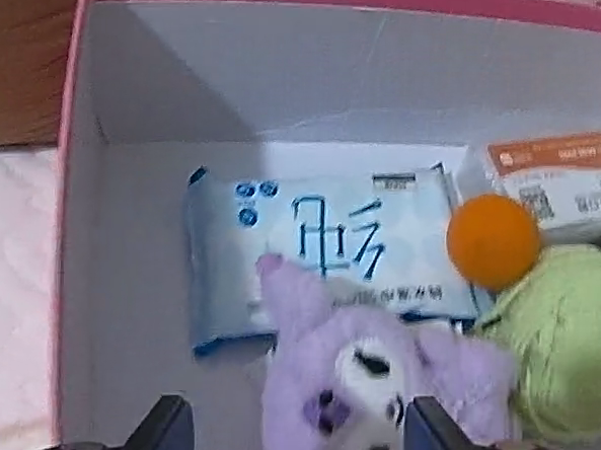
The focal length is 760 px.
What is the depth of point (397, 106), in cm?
34.9
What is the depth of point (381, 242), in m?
0.324
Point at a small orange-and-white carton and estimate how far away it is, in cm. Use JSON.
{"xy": [573, 179], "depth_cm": 34.8}
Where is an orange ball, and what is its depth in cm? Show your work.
Position in the image: (492, 240)
Edges: (458, 206), (525, 273)
Size in the image = √((525 − 458)² + (273 − 206)²) = 95 px
Actual size ≈ 3.9 cm
Distance from the camera = focal length × actual size / size in the image = 760 × 3.9 / 95 = 31.2 cm
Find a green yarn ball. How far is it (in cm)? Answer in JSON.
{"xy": [588, 347], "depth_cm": 27.1}
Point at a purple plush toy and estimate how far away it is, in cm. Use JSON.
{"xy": [360, 397], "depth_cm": 24.8}
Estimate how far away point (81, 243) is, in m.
0.260
